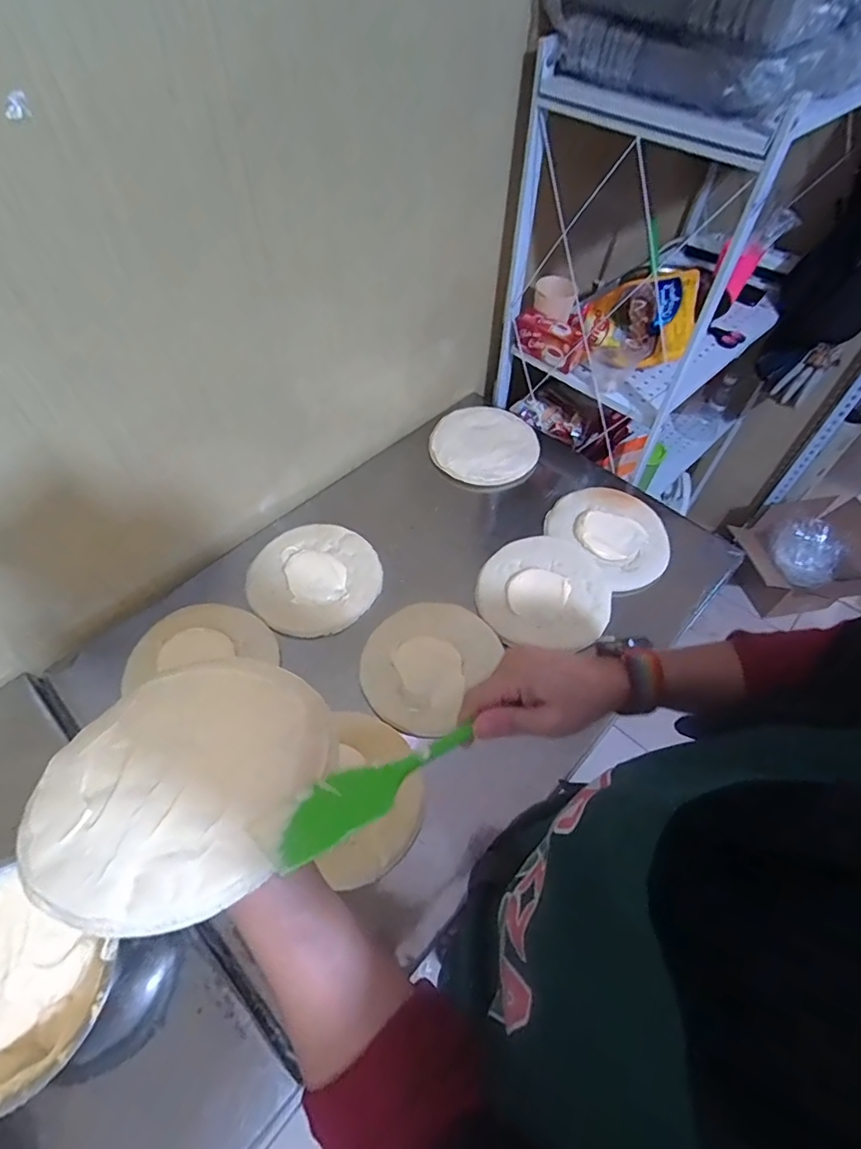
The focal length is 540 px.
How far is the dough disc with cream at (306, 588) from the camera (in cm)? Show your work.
Edges: (245, 581), (383, 581)
True size ≈ 21.3 cm
Size in the image = 383 - 245 = 138 px
Depth = focal length × true size / size in the image = 540 × 21.3 / 138 = 83.3 cm
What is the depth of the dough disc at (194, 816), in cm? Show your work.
Edges: (46, 765), (334, 765)
True size ≈ 18.7 cm
Size in the image = 334 - 46 = 288 px
Depth = focal length × true size / size in the image = 540 × 18.7 / 288 = 35.1 cm
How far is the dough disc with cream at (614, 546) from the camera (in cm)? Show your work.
Edges: (563, 496), (659, 577)
True size ≈ 20.4 cm
Size in the image = √((659 - 563)² + (577 - 496)²) = 126 px
Depth = focal length × true size / size in the image = 540 × 20.4 / 126 = 87.4 cm
